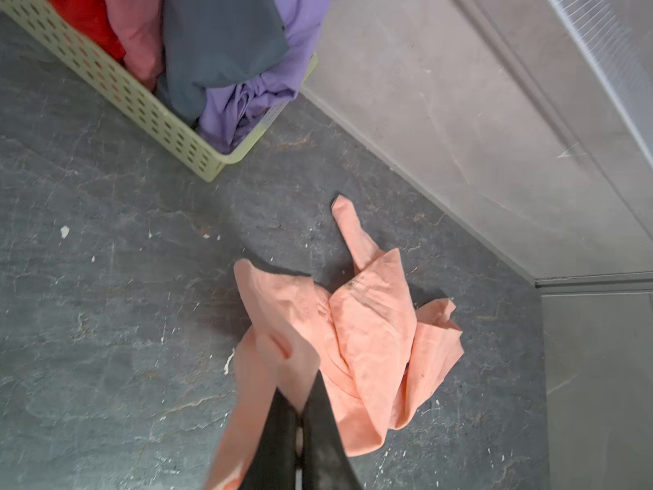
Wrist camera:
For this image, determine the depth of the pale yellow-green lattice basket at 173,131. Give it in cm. 26.2 centimetres
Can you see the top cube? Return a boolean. False
